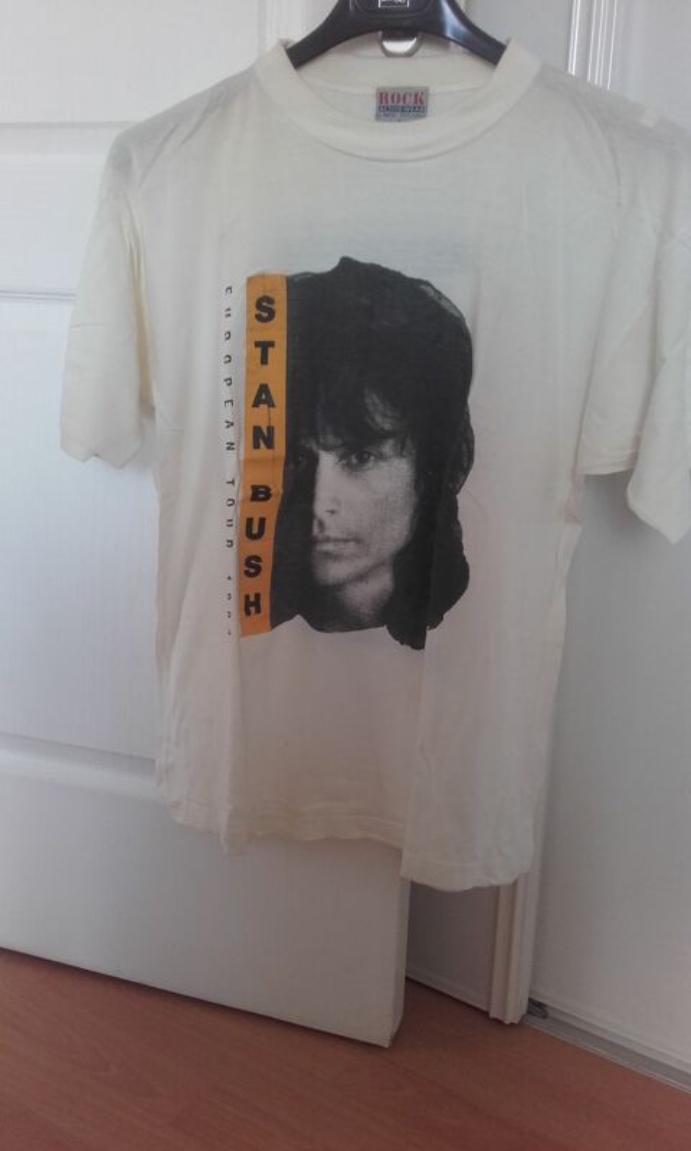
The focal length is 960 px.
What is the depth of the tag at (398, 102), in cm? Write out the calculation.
Opposite edges: (375, 104), (428, 104)
Real size ≈ 4.2 cm
Size in pixels = 428 − 375 = 53 px
Distance = focal length × real size ÷ size in pixels = 960 × 4.2 ÷ 53 = 76.1 cm
